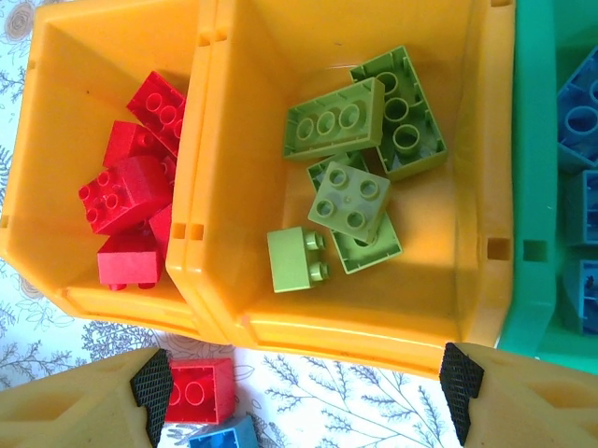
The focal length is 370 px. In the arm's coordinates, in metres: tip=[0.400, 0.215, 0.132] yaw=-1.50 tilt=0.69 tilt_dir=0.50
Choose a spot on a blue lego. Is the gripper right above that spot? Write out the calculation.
Blue lego: pixel (577, 95)
Going straight down, the gripper lands at: (358, 332)
Offset right in the picture ≈ 0.101 m
Offset up in the picture ≈ 0.102 m
Picture right, in the arm's axes = (cos(yaw), sin(yaw)) = (cos(-1.50), sin(-1.50)) = (0.071, -0.997)
Picture up, in the arm's axes = (-sin(yaw), cos(yaw)) = (0.997, 0.071)
Move = offset right · picture right + offset up · picture up = 0.101 · (0.071, -0.997) + 0.102 · (0.997, 0.071) = (0.109, -0.093) m
Goal = tip + move = (0.400, 0.215) + (0.109, -0.093) = (0.509, 0.122) m
Length of the move = √(0.109² + (-0.093)²) = 0.143 m
Lined up (within 0.02 m)? 0.143 ≥ 0.02, so no
